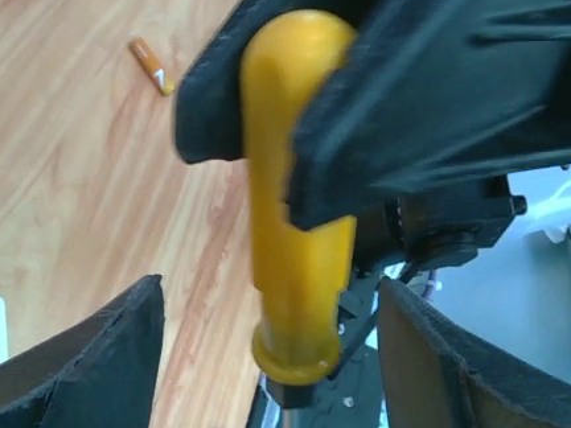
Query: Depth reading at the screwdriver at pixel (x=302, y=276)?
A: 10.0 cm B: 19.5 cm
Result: A
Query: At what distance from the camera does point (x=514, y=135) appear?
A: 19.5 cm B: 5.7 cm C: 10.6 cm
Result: C
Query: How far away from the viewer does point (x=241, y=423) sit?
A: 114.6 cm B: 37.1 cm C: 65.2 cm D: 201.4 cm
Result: B
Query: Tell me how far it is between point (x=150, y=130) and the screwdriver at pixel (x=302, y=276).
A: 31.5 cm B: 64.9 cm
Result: A
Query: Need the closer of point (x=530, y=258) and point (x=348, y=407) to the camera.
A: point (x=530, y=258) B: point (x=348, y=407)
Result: B
